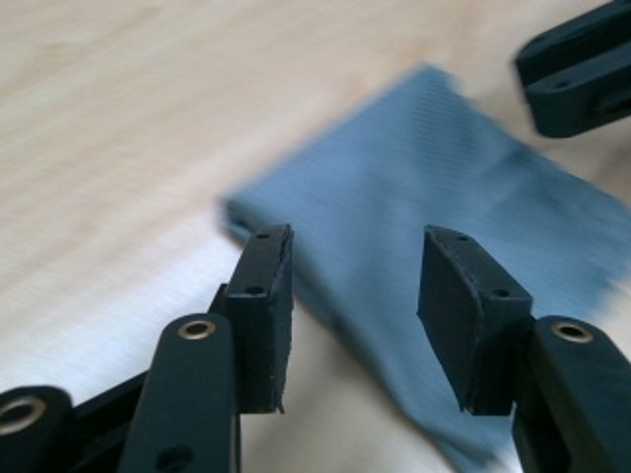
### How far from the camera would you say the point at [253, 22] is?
I'd estimate 21.5 cm.

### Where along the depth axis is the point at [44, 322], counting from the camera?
It's about 12.9 cm away.

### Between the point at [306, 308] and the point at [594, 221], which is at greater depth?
Probably the point at [594, 221].

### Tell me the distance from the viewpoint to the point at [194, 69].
About 19.3 cm from the camera.

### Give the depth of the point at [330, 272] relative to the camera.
It's 13.2 cm away.

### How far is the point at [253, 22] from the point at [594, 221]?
roughly 18.1 cm

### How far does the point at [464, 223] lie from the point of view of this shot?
It's roughly 16.1 cm from the lens.

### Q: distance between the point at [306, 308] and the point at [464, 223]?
Estimated: 6.9 cm.

